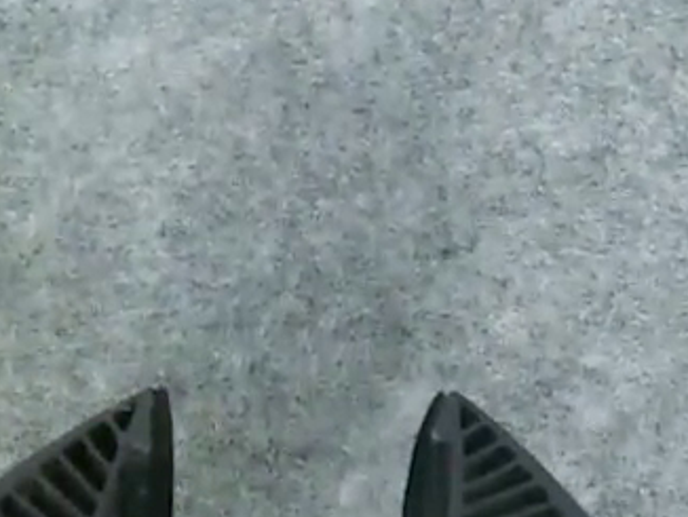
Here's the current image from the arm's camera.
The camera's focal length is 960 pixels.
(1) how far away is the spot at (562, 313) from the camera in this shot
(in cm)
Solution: 21.2 centimetres
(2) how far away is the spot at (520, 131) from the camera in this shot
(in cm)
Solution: 22.7 centimetres
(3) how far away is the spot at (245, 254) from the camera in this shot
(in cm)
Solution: 20.8 centimetres
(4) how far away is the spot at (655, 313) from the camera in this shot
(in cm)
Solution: 21.4 centimetres
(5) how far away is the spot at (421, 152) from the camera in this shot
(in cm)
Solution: 22.3 centimetres
